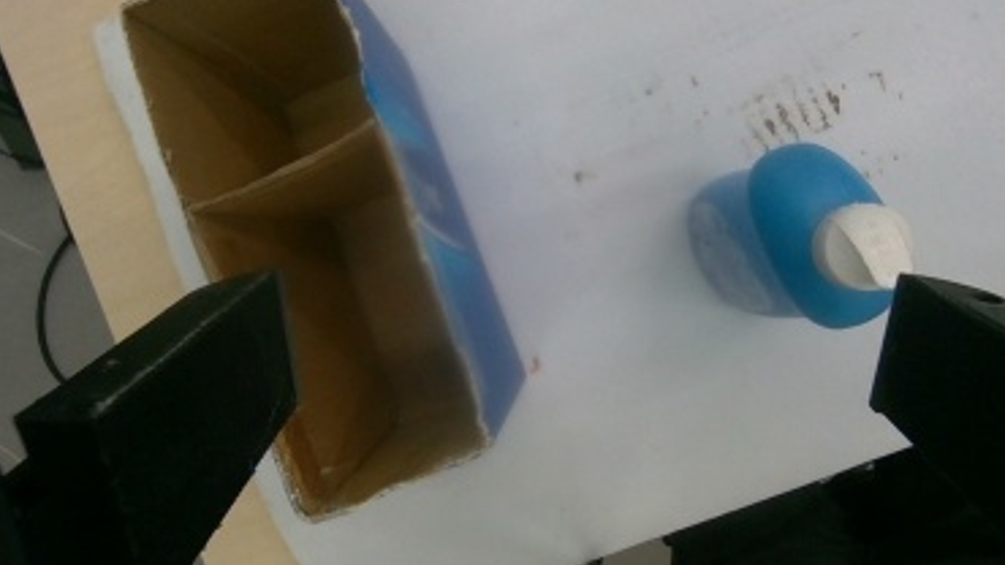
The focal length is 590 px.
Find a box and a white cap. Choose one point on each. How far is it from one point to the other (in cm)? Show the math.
Box: pixel (259, 71), depth ≈ 37.1 cm
White cap: pixel (862, 243), depth ≈ 21.3 cm
Offset in the image plane ≈ 31.3 cm
Depth offset = 37.1 - 21.3 = 15.8 cm
Straight-line distance = √(offset in the image plane² + depth offset²) = √(31.3² + 15.8²) = 35.1 cm
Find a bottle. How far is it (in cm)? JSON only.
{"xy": [802, 243], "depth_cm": 23.7}
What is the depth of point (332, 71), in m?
0.410
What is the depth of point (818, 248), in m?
0.228
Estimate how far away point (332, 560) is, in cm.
43.5
